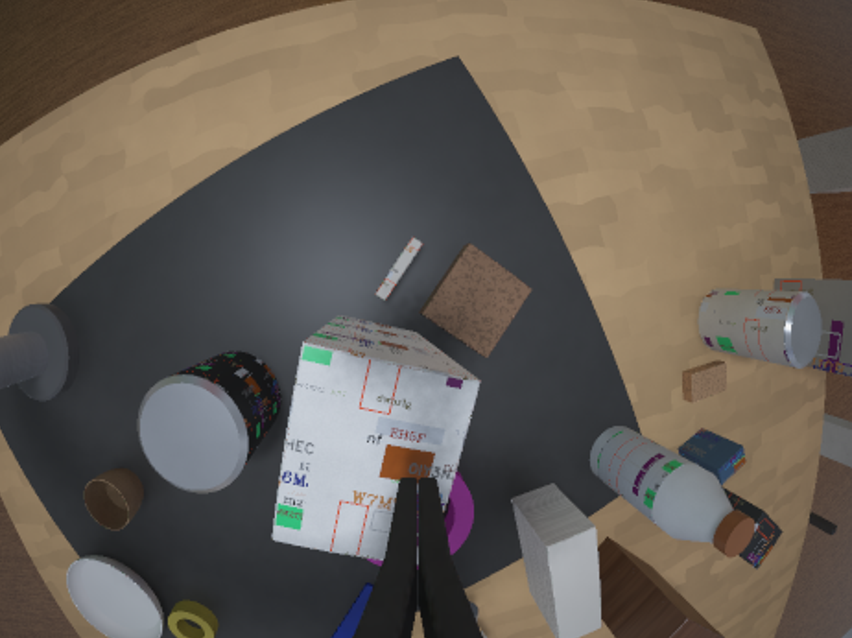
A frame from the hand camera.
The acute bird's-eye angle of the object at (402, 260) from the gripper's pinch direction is 57 degrees.
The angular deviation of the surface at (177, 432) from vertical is 90 degrees.
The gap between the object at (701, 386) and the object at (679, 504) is 2.7 inches.
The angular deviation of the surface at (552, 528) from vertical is 0 degrees.
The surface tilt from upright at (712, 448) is 0 degrees.
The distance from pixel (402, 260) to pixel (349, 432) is 7.3 inches.
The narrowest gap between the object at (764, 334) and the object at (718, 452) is 3.4 inches.
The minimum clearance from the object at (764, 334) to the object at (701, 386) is 0.4 inches.
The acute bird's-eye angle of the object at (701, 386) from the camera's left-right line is 11 degrees.
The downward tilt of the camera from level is 81 degrees.
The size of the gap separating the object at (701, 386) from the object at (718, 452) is 1.6 inches.
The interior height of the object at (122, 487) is 1.3 inches.
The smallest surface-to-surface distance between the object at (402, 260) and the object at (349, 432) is 0.7 inches.
